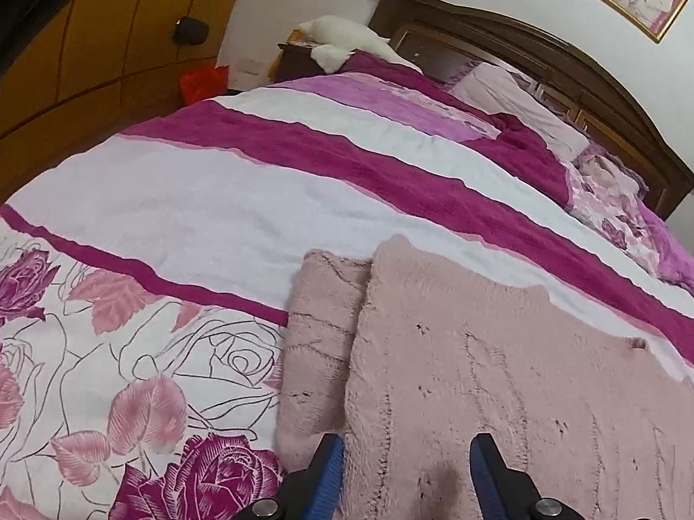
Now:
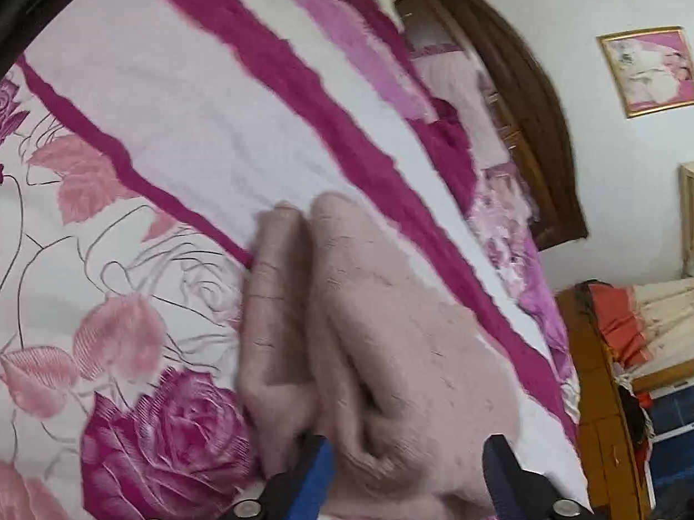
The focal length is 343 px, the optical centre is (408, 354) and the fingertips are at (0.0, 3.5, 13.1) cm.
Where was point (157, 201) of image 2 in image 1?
[181, 295]
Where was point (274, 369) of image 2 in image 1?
[315, 418]
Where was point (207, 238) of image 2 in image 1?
[236, 311]
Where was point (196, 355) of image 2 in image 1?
[224, 420]
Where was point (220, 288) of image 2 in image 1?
[254, 352]
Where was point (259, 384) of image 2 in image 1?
[296, 437]
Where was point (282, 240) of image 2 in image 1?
[317, 287]
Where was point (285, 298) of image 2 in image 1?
[327, 342]
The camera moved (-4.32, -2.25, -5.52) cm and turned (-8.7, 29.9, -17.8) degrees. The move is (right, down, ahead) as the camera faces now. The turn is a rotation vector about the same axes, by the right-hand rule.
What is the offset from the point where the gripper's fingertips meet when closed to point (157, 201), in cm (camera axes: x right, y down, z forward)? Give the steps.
In image 1: (181, 295)
Lens distortion: noticeable, but triangulation still works here
With the camera's turn undone = (181, 295) rotated by (8.7, -29.9, 17.8) degrees = (-236, -17)
Disparity in x = -236 - 157 = -393 px
Pixels from centre = -236 - 408 = -644 px
Depth = (focal length * move right - pixels from centre * move ahead) / disparity = (343 * (-4.32) - (-644) * (-5.52)) / (-393) = (-1481.76 - 3554.88) / (-393) = -5036.64 / (-393) = 12.8 cm
Right of the camera ~ -13.0 cm
Down from the camera ~ -7.9 cm
From the fingertips = (right, down, depth) - fingertips = (-13.0, -7.9, 12.8) - (0.0, 3.5, 13.1) = (-13.0, -11.4, -0.3) cm
Is that point where the fingertips would close? no
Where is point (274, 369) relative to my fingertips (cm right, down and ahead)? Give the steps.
In image 1: (315, 418)
Lens distortion: small
With the camera's turn undone = (315, 418) rotated by (8.7, -29.9, 17.8) degrees = (56, 301)
Disparity in x = 56 - 274 = -218 px
Pixels from centre = 56 - 408 = -352 px
Depth = (focal length * move right - pixels from centre * move ahead) / disparity = (343 * (-4.32) - (-352) * (-5.52)) / (-218) = (-1481.76 - 1943.04) / (-218) = -3424.8 / (-218) = 15.7 cm
Right of the camera ~ -6.5 cm
Down from the camera ~ 0.7 cm
From the fingertips = (right, down, depth) - fingertips = (-6.5, 0.7, 15.7) - (0.0, 3.5, 13.1) = (-6.5, -2.8, 2.6) cm
Is that point where the fingertips would close? no
